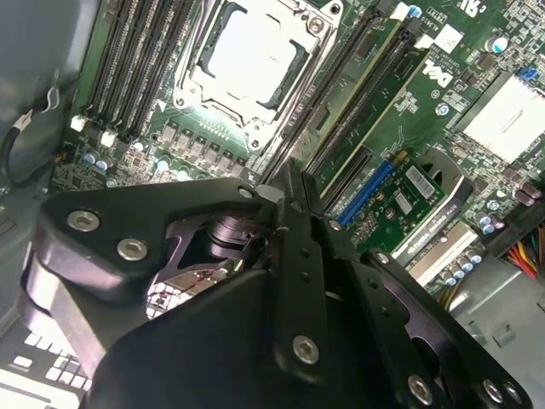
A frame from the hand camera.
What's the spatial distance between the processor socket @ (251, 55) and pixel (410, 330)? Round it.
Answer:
The 3D distance between the processor socket @ (251, 55) and pixel (410, 330) comes to 0.17 metres.
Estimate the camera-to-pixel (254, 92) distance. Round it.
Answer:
Pixel (254, 92) appears at a camera distance of 0.21 metres.
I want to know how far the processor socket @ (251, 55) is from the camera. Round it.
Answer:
From the lens, the processor socket @ (251, 55) is about 0.20 metres away.
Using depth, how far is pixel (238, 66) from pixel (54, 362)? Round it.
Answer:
The 3D distance between pixel (238, 66) and pixel (54, 362) comes to 0.19 metres.
